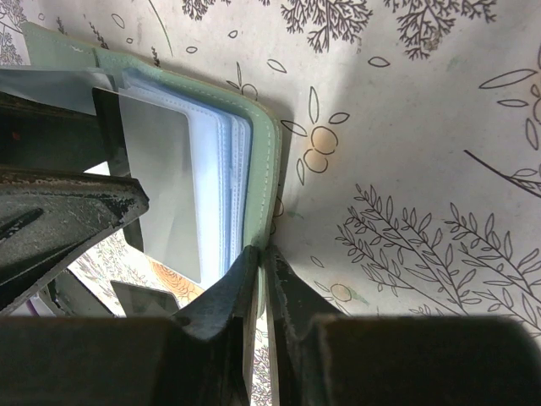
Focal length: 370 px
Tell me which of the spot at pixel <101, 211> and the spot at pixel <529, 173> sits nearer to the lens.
The spot at pixel <529, 173>

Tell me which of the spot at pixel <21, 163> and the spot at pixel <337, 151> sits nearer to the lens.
The spot at pixel <337, 151>

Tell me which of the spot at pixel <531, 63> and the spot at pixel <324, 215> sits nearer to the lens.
The spot at pixel <531, 63>

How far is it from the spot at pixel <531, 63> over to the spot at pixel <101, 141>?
16.0 centimetres

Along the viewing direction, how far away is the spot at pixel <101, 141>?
16.7 centimetres

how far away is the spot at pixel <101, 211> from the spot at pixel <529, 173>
13.2 centimetres

